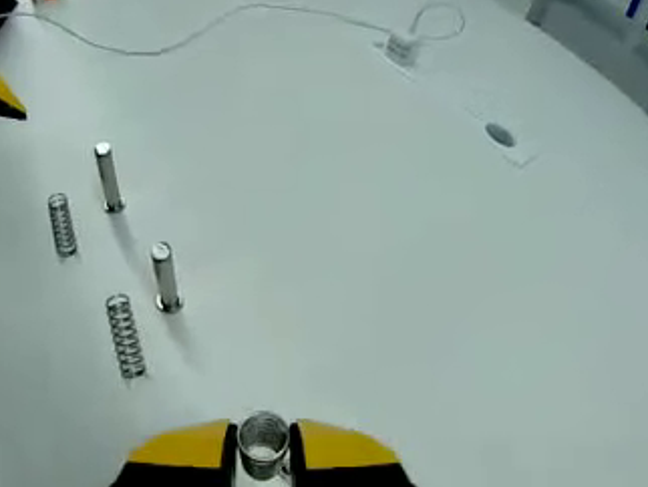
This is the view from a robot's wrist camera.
> How far into the scene is the spot at pixel (121, 343), counting from the camera (centimetres)?
22.9 cm
> Which is at a greater distance from the camera, the spot at pixel (300, 298) or the spot at pixel (341, 423)?
the spot at pixel (300, 298)
> Seen from the camera, which is farther off, the spot at pixel (459, 139) or the spot at pixel (15, 161)?
the spot at pixel (459, 139)
> Could you tell me how far apart the spot at pixel (105, 244) and the spot at pixel (121, 343) really are (centimetres)?
7.9 cm
> Which object, the spot at pixel (105, 244) or the spot at pixel (224, 159), has more distance to the camera?
the spot at pixel (224, 159)
